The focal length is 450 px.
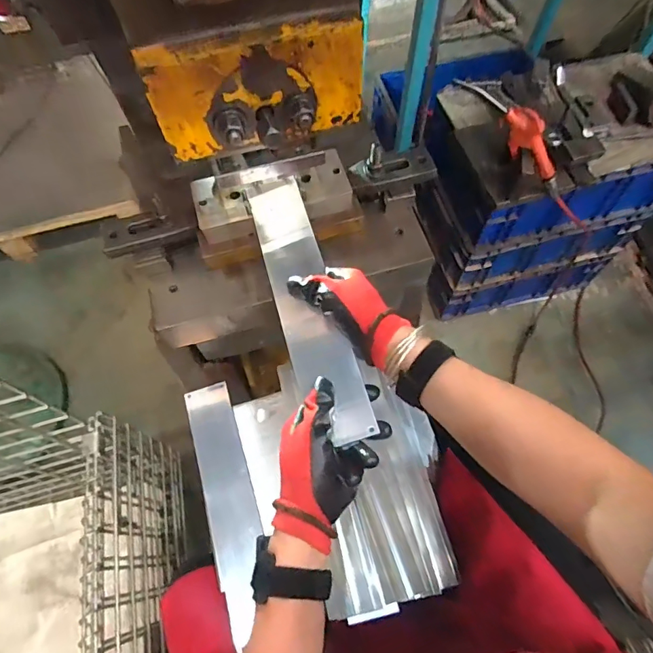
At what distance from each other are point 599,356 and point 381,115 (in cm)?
91.1

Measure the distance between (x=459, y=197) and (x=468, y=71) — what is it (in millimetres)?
310

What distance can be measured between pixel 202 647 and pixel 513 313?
1.110 metres

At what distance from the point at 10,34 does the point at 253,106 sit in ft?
1.132

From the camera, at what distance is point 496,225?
92.9 cm

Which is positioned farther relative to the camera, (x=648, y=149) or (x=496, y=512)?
(x=648, y=149)

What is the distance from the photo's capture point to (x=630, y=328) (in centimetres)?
127.1

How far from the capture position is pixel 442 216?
106.9 cm

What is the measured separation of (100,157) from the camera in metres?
1.321

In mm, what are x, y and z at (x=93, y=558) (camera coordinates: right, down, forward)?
(-323, 321, 625)

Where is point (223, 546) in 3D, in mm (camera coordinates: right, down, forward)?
(-128, 274, 563)

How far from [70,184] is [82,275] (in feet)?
0.892

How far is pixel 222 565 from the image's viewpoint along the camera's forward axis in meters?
0.555

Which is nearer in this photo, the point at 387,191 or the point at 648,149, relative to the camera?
the point at 387,191

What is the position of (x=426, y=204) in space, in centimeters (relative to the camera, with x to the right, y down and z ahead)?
(25.6, -31.2, 115.4)

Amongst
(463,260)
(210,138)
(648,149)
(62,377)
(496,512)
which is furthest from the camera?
(62,377)

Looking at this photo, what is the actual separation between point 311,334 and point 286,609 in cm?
23.9

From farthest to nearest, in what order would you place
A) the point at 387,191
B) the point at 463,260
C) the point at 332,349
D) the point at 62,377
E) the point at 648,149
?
the point at 62,377, the point at 463,260, the point at 648,149, the point at 387,191, the point at 332,349

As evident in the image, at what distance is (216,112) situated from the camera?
360 mm

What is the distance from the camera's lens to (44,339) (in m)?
1.299

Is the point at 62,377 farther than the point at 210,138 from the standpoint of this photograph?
Yes

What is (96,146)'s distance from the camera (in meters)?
1.303

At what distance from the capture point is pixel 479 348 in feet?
4.310
